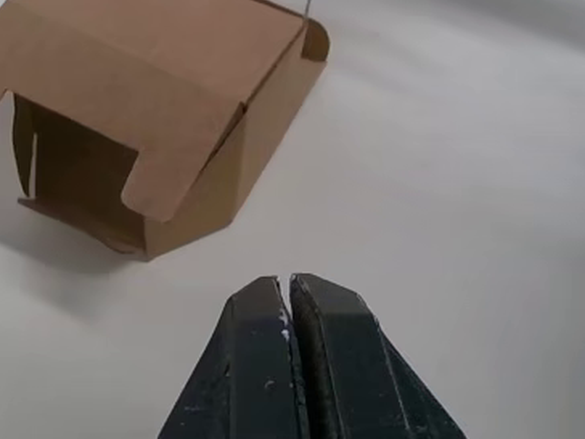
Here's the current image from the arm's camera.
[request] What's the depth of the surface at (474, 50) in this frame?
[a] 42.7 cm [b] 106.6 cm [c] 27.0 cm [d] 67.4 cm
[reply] [a]
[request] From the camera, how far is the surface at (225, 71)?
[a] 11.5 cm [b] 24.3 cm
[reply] [b]
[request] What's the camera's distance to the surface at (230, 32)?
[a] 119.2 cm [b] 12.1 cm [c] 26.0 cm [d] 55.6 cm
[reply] [c]
